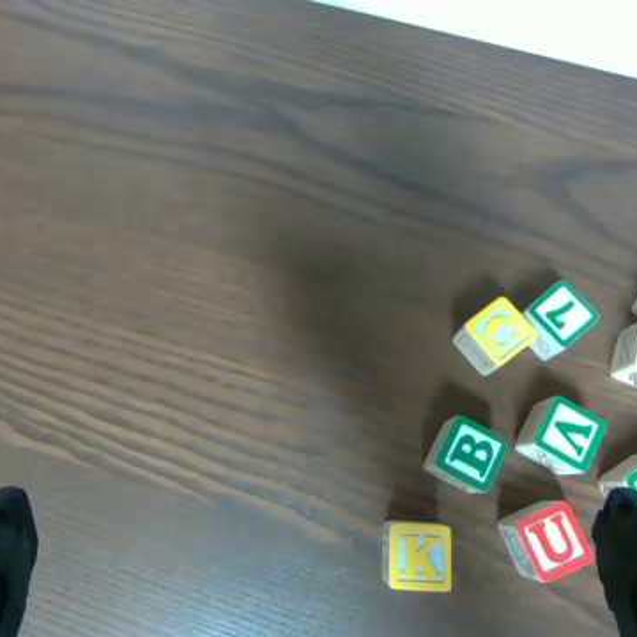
For horizontal centring in the image, the block at [563, 430] has to move to the left.
Considering only the image's vertical axis, the way the block at [563, 430] lies from the cube at [544, 537] is up.
With the camera unmoved, the horizontal direction the cube at [544, 537] must move in to be centred is left.
